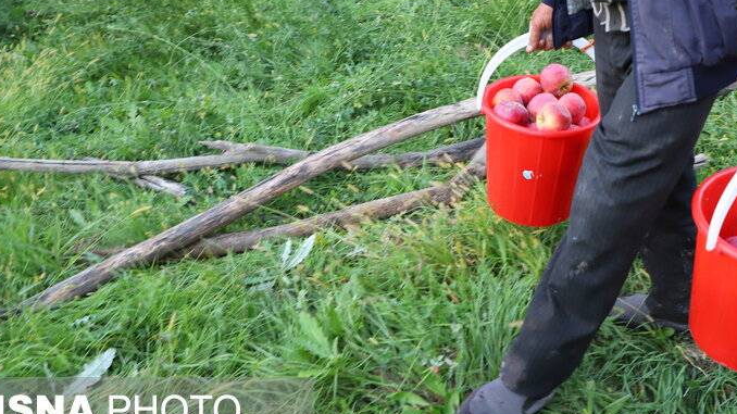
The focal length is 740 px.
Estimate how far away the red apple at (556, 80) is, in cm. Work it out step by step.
Edge pixels: (538, 80), (573, 80)
Actual span ≈ 13.9 cm
Span in the image = 573 - 538 = 35 px
Depth = focal length × actual span / span in the image = 740 × 13.9 / 35 = 293.9 cm
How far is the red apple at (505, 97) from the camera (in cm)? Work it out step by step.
Edge pixels: (490, 103), (524, 101)
Actual span ≈ 13.5 cm
Span in the image = √((524 - 490)² + (103 - 101)²) = 34 px
Depth = focal length × actual span / span in the image = 740 × 13.5 / 34 = 293.8 cm
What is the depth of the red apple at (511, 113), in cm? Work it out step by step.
Edge pixels: (493, 107), (530, 118)
Actual span ≈ 14.6 cm
Span in the image = √((530 - 493)² + (118 - 107)²) = 39 px
Depth = focal length × actual span / span in the image = 740 × 14.6 / 39 = 277.0 cm
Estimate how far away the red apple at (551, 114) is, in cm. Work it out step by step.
Edge pixels: (534, 123), (572, 123)
Actual span ≈ 13.7 cm
Span in the image = 572 - 534 = 38 px
Depth = focal length × actual span / span in the image = 740 × 13.7 / 38 = 266.8 cm
